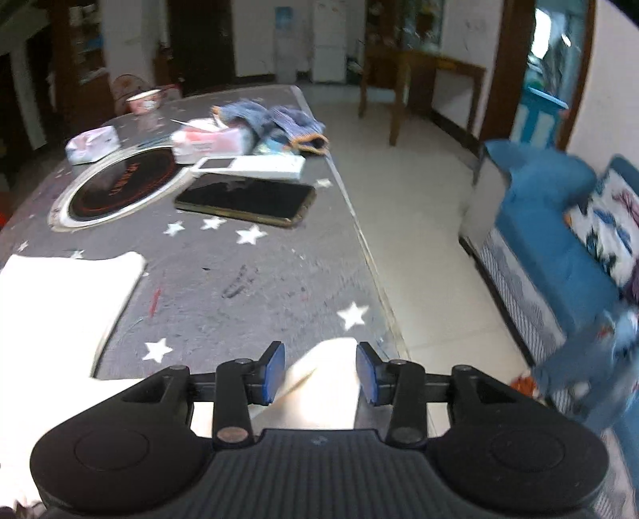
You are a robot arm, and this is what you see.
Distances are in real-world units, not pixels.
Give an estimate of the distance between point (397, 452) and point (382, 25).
I get 482.1 centimetres.
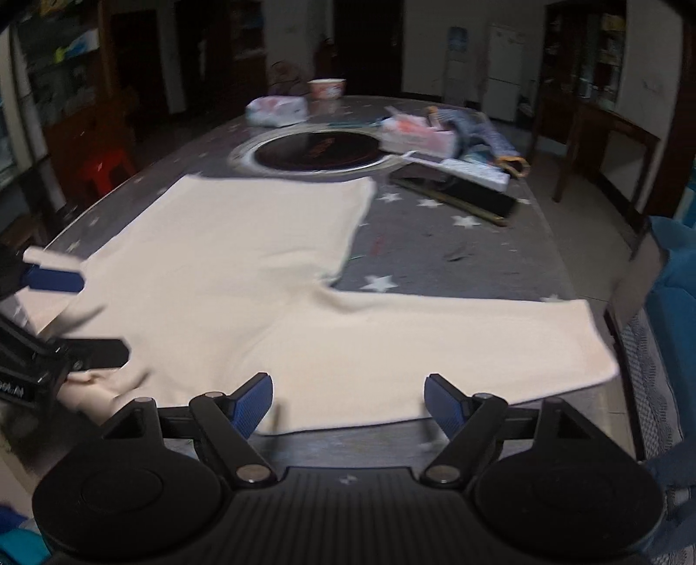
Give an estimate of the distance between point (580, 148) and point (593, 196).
I get 79.9 centimetres.
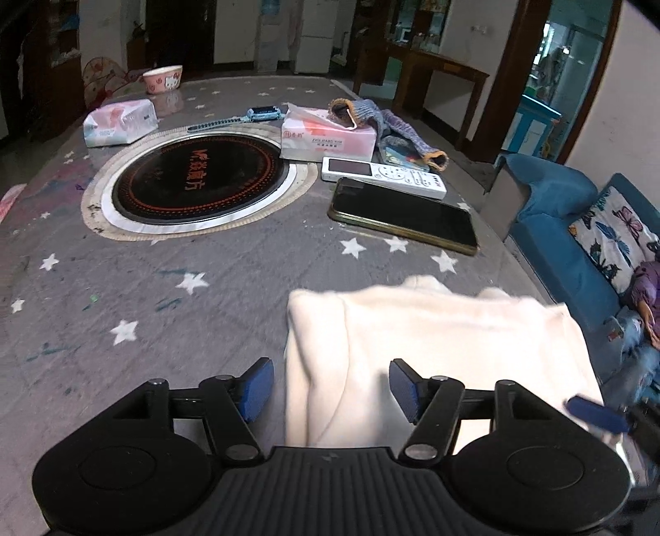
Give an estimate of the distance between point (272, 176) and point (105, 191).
I get 22.1 centimetres.
